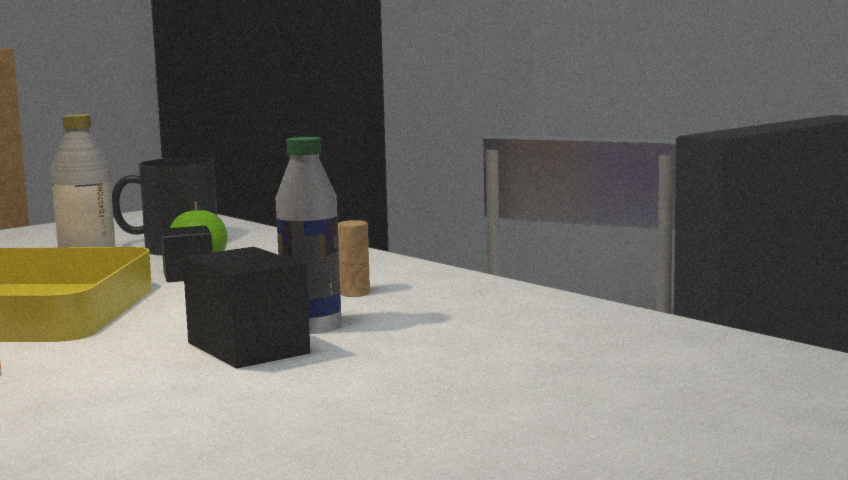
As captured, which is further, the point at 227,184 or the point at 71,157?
the point at 227,184

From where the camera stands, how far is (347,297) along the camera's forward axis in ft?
3.926

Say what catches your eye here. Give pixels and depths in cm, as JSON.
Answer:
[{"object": "cylinder", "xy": [354, 258], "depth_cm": 118.9}, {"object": "mug", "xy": [167, 195], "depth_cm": 141.4}]

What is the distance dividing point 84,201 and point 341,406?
539mm

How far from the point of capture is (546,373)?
932 mm

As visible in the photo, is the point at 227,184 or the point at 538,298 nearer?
the point at 538,298

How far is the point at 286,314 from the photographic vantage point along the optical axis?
0.983 m

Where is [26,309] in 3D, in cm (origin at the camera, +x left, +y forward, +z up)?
(35.4, 105.6, -6.2)

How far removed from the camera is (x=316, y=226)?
3.435 feet

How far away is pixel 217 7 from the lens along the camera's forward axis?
8.651 ft

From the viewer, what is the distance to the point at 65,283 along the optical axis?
1.277 meters

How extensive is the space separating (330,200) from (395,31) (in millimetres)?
3778

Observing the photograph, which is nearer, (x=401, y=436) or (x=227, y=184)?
(x=401, y=436)

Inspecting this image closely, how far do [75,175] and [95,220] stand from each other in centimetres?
5.3

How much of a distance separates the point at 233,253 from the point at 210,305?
0.063 metres

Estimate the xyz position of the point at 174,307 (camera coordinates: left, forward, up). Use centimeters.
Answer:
(24.7, 117.4, -6.7)

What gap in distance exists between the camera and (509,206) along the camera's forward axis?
2550 mm

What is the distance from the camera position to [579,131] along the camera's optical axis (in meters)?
4.471
